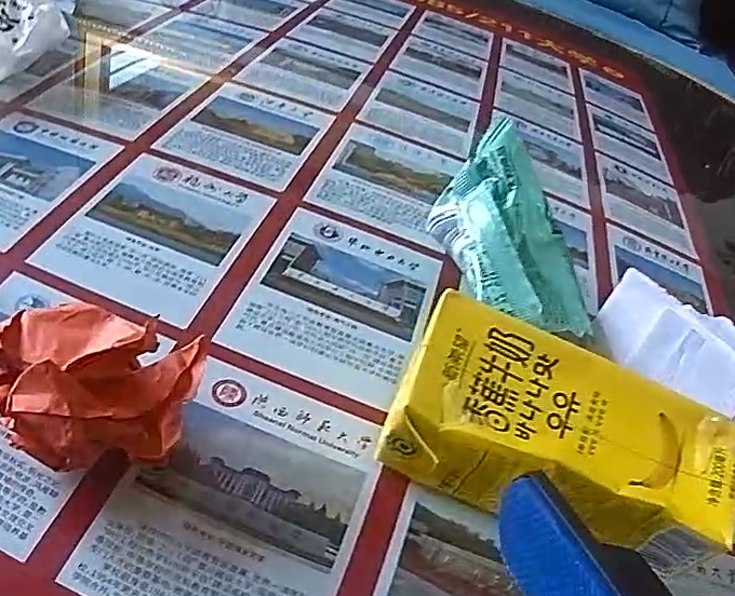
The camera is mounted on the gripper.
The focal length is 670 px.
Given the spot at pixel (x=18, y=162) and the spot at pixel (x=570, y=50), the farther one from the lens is the spot at pixel (x=570, y=50).
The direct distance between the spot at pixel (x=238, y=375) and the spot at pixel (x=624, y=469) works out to 13 centimeters.
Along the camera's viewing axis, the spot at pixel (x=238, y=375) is 22 centimeters out.
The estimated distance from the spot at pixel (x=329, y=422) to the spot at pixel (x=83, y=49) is 31 centimeters.
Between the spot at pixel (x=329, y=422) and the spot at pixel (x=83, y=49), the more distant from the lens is the spot at pixel (x=83, y=49).
